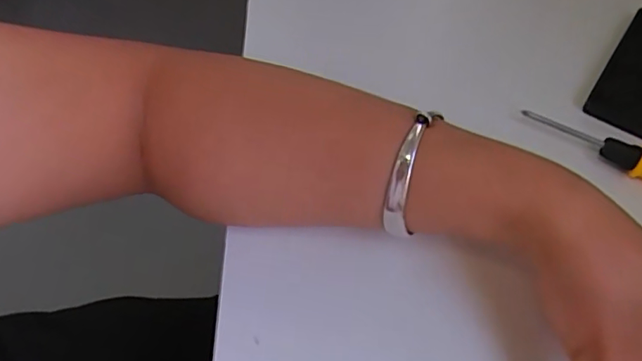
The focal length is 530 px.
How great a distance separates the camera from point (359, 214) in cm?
25.7

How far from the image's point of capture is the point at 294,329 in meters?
0.259

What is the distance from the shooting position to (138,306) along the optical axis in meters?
0.517

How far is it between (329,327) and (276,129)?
0.099 m

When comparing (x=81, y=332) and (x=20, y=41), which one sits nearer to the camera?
(x=20, y=41)

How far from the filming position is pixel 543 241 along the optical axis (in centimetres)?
21.3

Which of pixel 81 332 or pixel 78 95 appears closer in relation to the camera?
pixel 78 95

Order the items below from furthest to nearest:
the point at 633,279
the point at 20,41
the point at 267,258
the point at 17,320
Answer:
the point at 17,320 > the point at 267,258 > the point at 20,41 > the point at 633,279

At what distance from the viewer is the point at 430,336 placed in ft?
0.828

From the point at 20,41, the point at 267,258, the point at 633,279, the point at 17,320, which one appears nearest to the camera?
the point at 633,279

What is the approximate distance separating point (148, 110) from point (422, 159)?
12.5 cm

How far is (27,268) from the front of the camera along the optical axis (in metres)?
0.497

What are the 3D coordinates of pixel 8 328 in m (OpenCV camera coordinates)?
(-0.267, 0.126, 0.460)

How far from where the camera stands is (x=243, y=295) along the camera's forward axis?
26.6cm

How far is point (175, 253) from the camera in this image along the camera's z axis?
50.3cm

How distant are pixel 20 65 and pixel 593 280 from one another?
25.5cm

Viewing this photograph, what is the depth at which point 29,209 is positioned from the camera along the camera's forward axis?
0.822 ft

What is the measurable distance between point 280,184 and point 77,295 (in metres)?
0.354

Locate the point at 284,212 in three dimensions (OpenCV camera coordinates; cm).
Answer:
(-1.8, 1.6, 26.5)

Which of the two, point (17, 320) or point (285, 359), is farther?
point (17, 320)

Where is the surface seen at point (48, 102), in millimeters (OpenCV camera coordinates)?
(-123, -35, 241)

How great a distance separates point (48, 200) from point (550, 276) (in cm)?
22.5

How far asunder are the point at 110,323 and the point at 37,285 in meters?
0.080
